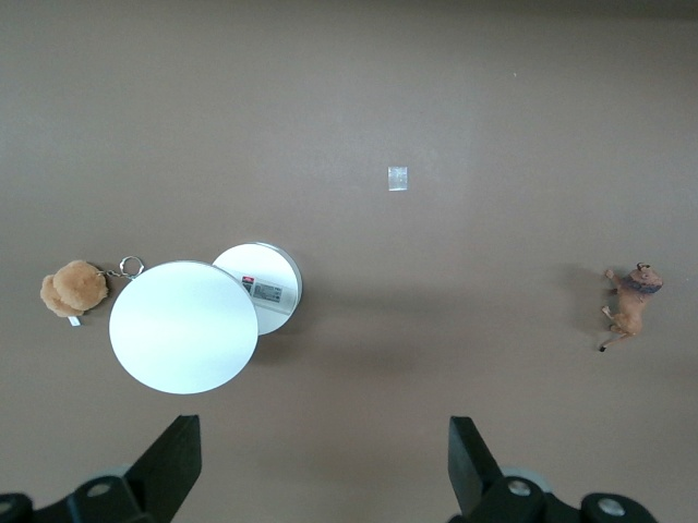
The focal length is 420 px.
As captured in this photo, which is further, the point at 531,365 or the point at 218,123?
the point at 531,365

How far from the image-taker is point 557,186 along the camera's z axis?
54.7 cm

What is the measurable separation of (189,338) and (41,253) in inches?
14.03

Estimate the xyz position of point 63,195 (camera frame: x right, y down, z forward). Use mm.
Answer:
(-379, -93, 550)

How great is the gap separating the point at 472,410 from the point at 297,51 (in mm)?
530

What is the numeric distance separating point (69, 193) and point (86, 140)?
74mm

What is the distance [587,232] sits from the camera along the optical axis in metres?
0.555

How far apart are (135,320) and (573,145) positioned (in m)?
0.539

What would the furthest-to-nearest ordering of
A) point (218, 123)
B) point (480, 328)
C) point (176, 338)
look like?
point (480, 328) > point (218, 123) > point (176, 338)

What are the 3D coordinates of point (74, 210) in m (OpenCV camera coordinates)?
(-0.366, -0.073, 0.552)

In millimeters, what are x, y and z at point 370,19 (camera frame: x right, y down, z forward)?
(22, -307, 520)

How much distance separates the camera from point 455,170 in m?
0.545

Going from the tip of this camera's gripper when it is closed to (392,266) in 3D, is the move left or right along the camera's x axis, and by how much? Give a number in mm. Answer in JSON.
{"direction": "right", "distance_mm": 63}

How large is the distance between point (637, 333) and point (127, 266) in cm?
69.7

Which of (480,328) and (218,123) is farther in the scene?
(480,328)

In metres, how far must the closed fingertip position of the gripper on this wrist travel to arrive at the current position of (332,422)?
0.455

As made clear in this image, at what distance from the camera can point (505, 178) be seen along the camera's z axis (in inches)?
21.49

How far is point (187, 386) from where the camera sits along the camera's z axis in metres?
0.360

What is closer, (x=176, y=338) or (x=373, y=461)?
(x=176, y=338)

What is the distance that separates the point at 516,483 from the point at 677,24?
65.4 cm

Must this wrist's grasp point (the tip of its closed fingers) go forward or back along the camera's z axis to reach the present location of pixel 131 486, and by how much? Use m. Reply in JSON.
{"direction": "back", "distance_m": 0.054}

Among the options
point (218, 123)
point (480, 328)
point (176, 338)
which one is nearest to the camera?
point (176, 338)

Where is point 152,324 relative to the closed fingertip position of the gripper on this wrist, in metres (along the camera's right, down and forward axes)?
(-0.154, -0.015, 0.180)

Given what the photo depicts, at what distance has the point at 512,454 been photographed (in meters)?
0.597

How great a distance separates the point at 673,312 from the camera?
0.570 m

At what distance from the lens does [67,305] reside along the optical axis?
0.532 metres

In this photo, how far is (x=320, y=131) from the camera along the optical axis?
53.8cm
